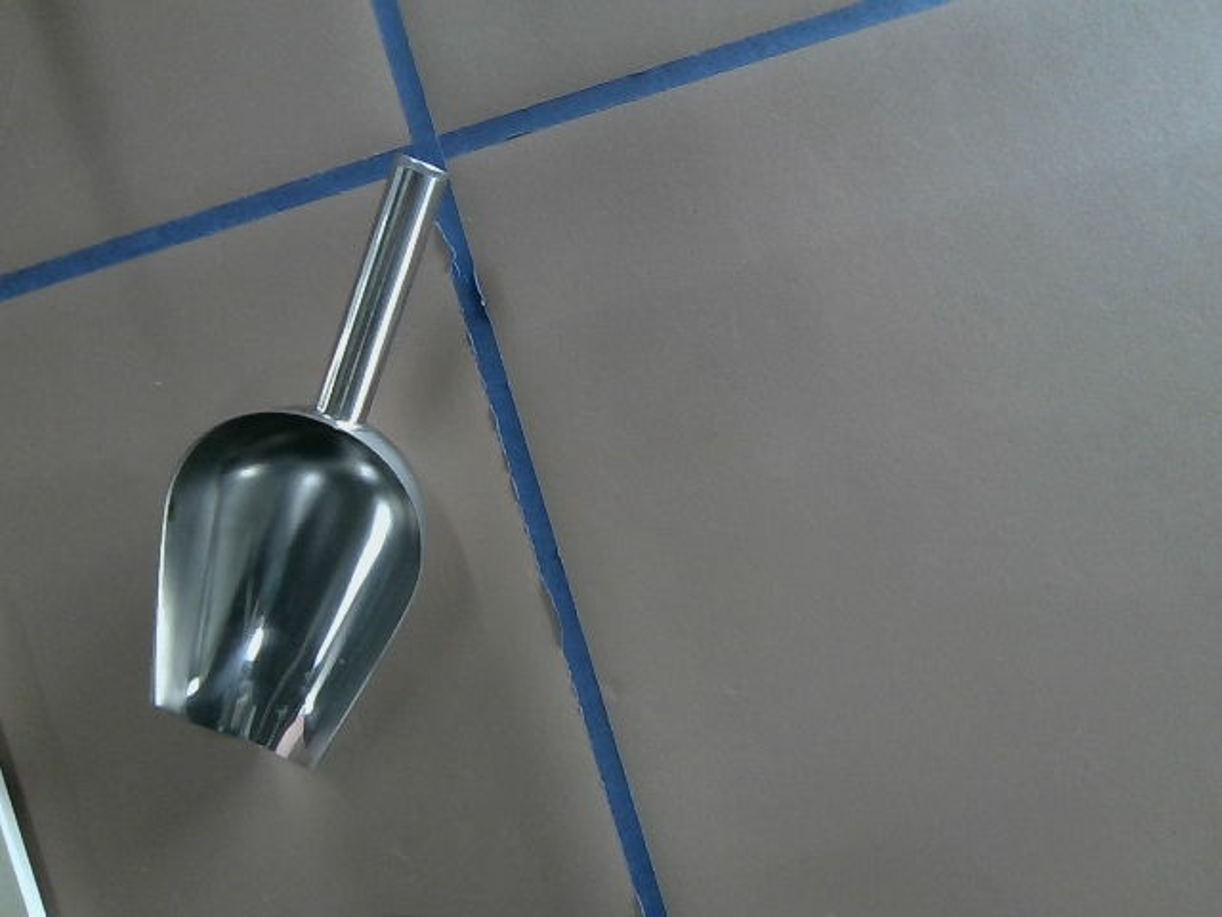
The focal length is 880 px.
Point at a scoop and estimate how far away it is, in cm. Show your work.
Pixel: (294, 511)
Edges: (218, 730), (434, 168)
Apparent size = sqrt((434 - 218)^2 + (730 - 168)^2) = 602 px
Real size ≈ 23.2 cm
Depth = focal length * real size / apparent size = 880 * 23.2 / 602 = 33.9 cm
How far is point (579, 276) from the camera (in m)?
0.354
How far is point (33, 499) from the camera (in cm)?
36.5
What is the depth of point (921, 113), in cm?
34.7
